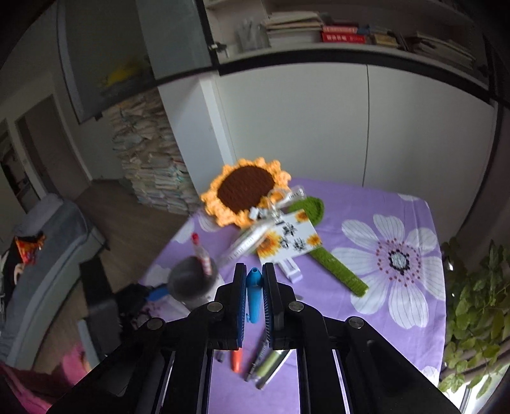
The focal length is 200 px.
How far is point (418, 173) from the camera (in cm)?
50.3
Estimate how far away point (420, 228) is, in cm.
31.3
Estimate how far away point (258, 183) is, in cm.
41.6
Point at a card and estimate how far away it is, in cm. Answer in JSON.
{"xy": [293, 238], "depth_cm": 34.1}
